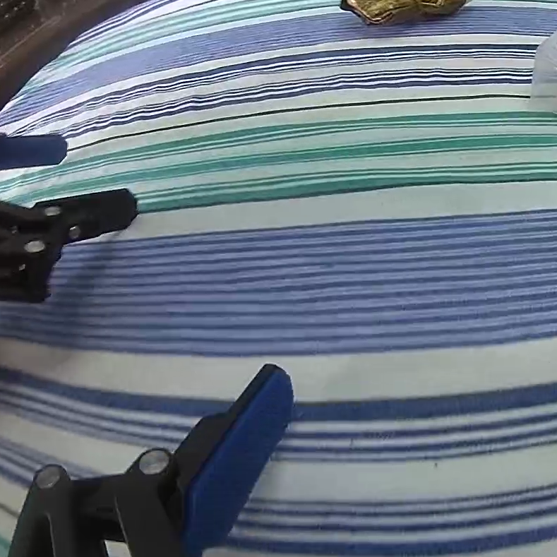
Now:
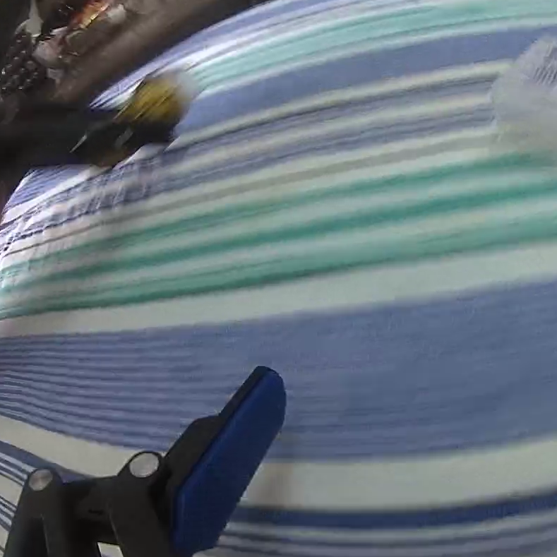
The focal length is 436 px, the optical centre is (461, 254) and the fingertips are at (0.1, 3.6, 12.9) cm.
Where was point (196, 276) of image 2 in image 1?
[239, 185]
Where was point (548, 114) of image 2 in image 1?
out of view
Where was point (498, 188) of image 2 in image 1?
[534, 136]
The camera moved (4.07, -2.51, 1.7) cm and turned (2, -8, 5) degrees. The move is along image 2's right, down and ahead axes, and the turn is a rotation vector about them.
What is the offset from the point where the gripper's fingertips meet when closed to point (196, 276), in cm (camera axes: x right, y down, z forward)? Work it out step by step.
Same point in image 1: (239, 185)
Lens distortion: too large to triangulate
Depth by eye ≈ 16.0 cm
Right of the camera ≈ -11.3 cm
Down from the camera ≈ 1.0 cm
From the fingertips = (right, down, depth) - fingertips = (-11.3, 1.0, 16.0) - (0.1, 3.6, 12.9) = (-11.4, -2.6, 3.1) cm
Between the fingers? no
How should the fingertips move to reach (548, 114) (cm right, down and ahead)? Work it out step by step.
Same point in image 1: out of view, so can't triangulate
Depth by eye ≈ 15.7 cm
Right of the camera ≈ 3.3 cm
Down from the camera ≈ -5.3 cm
From the fingertips = (right, down, depth) - fingertips = (3.3, -5.3, 15.7) - (0.1, 3.6, 12.9) = (3.2, -8.9, 2.8) cm
Between the fingers? no
